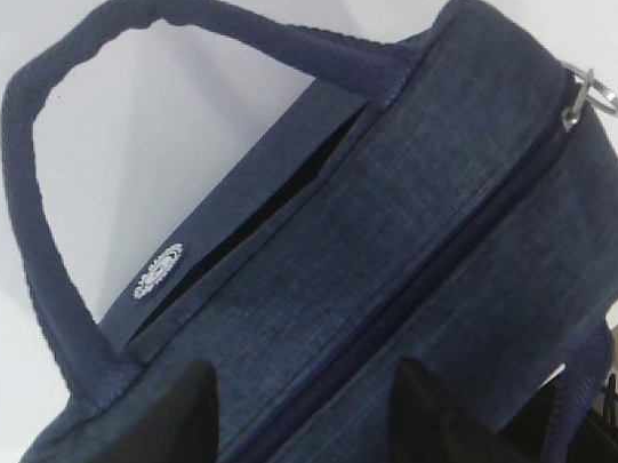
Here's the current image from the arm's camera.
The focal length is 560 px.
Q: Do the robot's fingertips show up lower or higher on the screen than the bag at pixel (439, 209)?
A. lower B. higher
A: A. lower
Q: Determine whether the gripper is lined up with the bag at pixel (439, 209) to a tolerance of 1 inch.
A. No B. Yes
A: A. No
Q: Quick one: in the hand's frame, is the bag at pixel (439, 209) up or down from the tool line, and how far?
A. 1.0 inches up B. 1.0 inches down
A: A. 1.0 inches up
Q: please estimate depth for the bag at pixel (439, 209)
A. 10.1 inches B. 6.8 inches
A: B. 6.8 inches
